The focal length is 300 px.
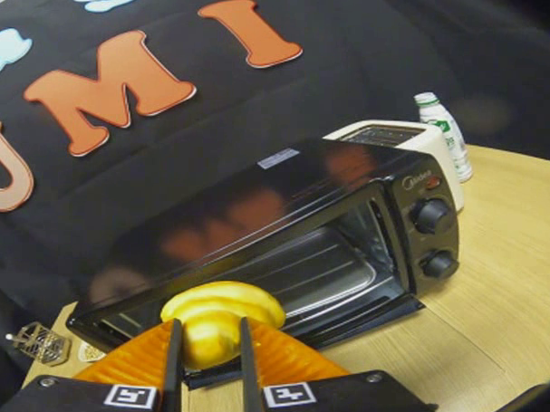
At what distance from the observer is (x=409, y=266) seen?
10.31 inches

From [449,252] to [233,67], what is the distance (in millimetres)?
680

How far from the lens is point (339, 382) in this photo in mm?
77

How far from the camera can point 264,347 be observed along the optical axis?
0.114m

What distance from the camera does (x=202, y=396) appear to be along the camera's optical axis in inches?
11.16

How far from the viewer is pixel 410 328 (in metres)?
0.277

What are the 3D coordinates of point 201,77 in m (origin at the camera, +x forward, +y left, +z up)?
(0.672, 0.168, 0.377)

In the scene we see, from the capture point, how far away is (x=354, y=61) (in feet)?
2.501

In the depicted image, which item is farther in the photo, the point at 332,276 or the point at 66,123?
the point at 66,123

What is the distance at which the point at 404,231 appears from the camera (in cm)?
24.0

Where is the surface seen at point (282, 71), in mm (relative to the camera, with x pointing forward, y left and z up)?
(723, -37, 409)

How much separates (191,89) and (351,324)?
68.2 cm

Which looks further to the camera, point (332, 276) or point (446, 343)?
point (332, 276)

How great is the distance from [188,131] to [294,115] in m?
0.287

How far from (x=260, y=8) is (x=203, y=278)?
2.620ft

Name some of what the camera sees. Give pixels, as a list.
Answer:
- white toaster [393, 137]
- wooden table [529, 272]
- small white bottle [444, 128]
- wire rack [321, 272]
- black toaster oven [258, 198]

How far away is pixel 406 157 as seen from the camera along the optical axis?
9.18 inches

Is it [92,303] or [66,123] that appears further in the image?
[66,123]
